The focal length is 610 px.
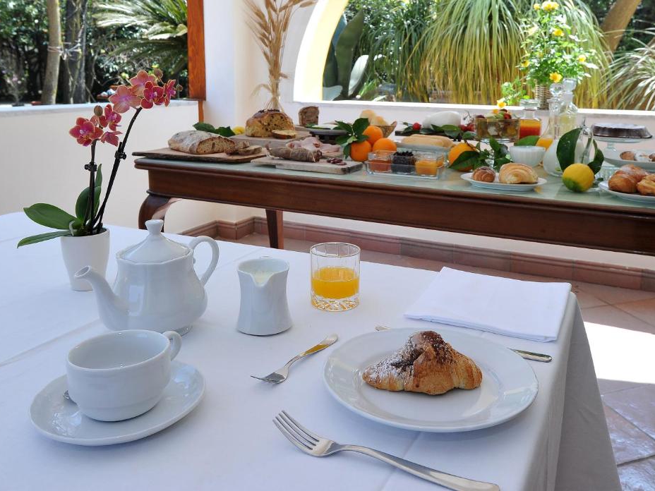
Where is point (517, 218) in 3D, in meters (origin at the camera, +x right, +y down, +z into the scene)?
(0.48, -0.07, 1.52)

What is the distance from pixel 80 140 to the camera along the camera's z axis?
957mm

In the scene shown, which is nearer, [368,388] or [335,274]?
[368,388]

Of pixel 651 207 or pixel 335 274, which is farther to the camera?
pixel 651 207

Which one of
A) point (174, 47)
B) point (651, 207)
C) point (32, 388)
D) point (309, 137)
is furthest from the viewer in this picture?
point (174, 47)

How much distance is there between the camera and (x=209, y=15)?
143 inches

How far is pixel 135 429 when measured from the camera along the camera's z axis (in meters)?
0.62

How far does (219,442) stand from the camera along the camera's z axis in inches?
24.7

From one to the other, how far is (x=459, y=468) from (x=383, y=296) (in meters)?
0.49

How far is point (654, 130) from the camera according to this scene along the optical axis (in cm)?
294

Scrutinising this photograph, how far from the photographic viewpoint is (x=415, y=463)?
59cm

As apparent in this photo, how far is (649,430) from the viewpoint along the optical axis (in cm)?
185

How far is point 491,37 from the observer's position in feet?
12.3

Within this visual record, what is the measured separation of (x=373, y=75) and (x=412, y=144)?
2507 millimetres

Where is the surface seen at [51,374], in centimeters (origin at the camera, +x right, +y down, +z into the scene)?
(-35, 16, 78)

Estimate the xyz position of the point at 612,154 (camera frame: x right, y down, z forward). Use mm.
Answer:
(835, -266, 1764)

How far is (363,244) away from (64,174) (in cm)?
173

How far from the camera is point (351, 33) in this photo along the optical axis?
3929mm

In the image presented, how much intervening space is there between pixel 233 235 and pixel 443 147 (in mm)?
2238

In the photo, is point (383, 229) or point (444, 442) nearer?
point (444, 442)

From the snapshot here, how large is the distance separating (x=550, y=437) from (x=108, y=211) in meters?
2.87

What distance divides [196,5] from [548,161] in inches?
104

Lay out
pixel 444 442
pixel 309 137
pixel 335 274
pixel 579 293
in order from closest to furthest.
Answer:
pixel 444 442
pixel 335 274
pixel 309 137
pixel 579 293
